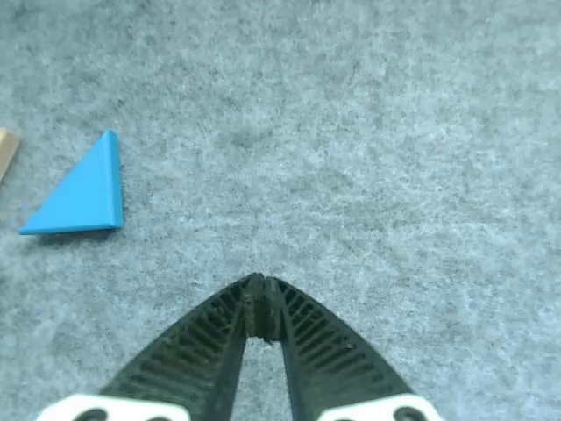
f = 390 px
How far is it from the surface at <179, 316> over to the surface at <298, 43> (metres)? Round it. Tell me briefly. Answer: Around 0.11 meters.
How far is the surface at <298, 43> from where the picture was taken (metres)? Round it. Tell me briefly. Answer: About 0.15 meters.
Depth reading at the surface at <24, 281> (metres)? Round it. Tell me briefly. Answer: Roughly 0.14 meters.
Please tell me the depth of the surface at <499, 203> as seen from the camera. (Unit: metres) Round it. Tell me briefly. Answer: Depth: 0.15 meters.
